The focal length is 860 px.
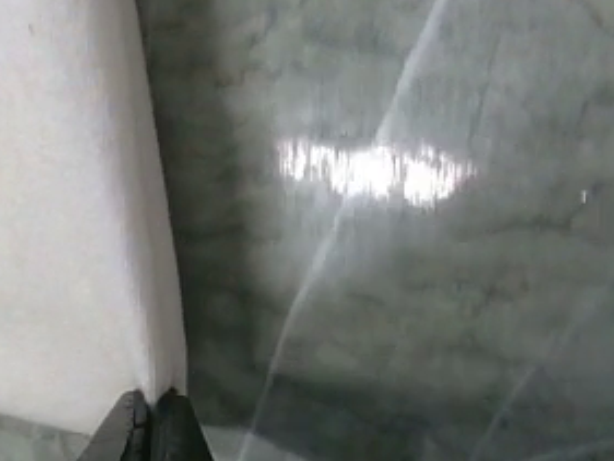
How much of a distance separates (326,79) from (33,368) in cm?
8.5

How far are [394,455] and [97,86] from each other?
0.244 feet

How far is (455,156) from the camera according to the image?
0.117 metres

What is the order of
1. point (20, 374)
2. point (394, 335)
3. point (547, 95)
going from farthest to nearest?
point (20, 374) → point (394, 335) → point (547, 95)

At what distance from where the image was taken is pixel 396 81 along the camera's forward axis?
0.118 metres

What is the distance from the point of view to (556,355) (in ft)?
0.388

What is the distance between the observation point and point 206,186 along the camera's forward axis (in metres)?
0.139

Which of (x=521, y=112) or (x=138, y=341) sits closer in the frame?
(x=521, y=112)

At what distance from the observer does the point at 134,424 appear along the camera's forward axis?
122 mm

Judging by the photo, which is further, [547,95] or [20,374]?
[20,374]

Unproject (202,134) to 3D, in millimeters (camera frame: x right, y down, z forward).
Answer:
(-17, -15, 136)

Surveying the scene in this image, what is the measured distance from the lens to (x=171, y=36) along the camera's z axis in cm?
13.3

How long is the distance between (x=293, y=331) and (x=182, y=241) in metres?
0.025

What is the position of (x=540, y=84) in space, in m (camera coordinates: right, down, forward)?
(0.027, -0.017, 0.109)

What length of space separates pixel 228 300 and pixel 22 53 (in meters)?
0.053

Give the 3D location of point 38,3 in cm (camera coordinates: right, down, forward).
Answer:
(-4.2, -3.6, 13.4)

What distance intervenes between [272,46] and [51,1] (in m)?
0.036

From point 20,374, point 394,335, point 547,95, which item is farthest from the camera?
point 20,374

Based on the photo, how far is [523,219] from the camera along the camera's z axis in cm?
11.5

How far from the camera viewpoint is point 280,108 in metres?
0.127

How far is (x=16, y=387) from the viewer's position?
6.68 inches

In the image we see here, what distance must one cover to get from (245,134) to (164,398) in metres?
0.045
